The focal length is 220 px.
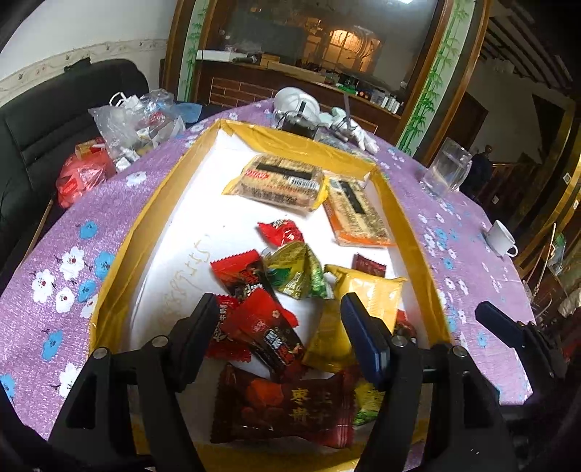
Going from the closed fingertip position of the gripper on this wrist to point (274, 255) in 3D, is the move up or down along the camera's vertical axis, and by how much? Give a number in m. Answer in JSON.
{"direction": "up", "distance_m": 0.024}

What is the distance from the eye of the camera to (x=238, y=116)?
377 mm

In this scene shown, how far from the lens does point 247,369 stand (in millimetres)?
118

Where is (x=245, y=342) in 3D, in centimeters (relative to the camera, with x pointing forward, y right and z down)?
(11.4, -1.9, 5.8)

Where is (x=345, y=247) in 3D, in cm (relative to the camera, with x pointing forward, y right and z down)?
(21.3, 6.5, 0.9)

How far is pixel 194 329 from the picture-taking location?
8.1 centimetres

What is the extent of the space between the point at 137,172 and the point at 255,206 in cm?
13.9

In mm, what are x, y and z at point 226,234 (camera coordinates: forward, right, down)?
(185, -44, -3)

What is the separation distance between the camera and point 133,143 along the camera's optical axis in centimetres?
69.2

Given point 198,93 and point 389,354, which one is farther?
point 198,93

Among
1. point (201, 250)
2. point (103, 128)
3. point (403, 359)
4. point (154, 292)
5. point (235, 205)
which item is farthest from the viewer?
point (103, 128)

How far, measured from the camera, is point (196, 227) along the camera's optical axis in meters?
0.18

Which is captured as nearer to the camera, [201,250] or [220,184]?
[201,250]

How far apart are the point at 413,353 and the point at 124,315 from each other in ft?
0.48

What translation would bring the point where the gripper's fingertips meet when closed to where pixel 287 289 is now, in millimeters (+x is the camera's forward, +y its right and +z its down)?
(24, 6, 1)

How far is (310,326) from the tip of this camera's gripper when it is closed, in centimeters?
3.9

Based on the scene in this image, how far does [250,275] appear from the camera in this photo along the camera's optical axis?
14.5 centimetres

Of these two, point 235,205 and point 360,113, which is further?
point 360,113

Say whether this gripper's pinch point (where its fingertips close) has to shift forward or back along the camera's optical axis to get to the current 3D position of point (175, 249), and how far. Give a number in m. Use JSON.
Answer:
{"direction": "forward", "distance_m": 0.029}

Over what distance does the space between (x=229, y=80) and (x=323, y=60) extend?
56.3cm

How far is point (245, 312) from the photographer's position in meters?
0.12

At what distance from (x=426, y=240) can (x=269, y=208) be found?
0.794 feet

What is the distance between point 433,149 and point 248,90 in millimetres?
1124

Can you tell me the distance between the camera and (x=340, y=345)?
12.2cm

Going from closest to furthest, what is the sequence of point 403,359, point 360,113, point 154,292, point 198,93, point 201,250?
point 403,359
point 154,292
point 201,250
point 360,113
point 198,93

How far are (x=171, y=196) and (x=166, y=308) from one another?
9.0 cm

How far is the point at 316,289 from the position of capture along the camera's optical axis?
0.447 feet
